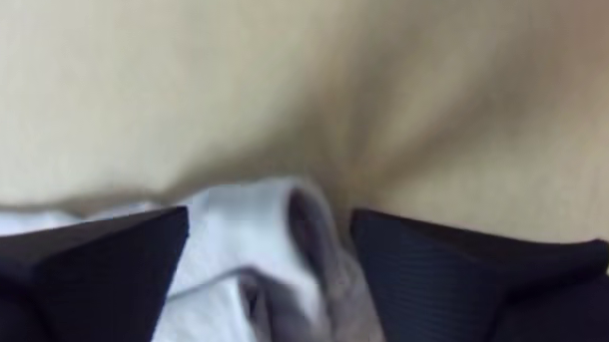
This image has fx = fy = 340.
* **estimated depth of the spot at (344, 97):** 13 centimeters.
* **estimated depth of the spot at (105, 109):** 14 centimeters.
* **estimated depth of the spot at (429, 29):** 12 centimeters.
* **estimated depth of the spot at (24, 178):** 16 centimeters.
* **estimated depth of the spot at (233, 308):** 12 centimeters.
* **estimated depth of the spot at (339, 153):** 13 centimeters.
